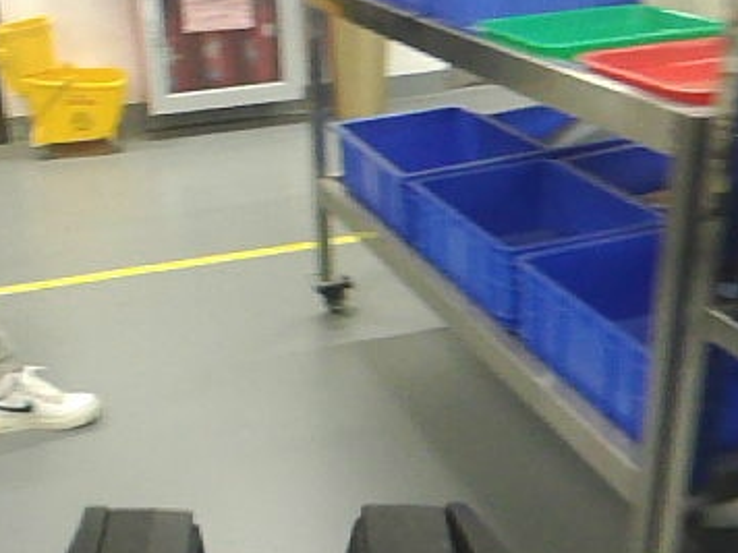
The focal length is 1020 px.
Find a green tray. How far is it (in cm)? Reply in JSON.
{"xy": [519, 32], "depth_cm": 167.4}
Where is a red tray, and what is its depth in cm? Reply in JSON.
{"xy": [680, 71], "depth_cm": 129.2}
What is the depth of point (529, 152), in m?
2.273
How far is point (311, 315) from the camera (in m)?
2.812
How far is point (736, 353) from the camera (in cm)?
113.3
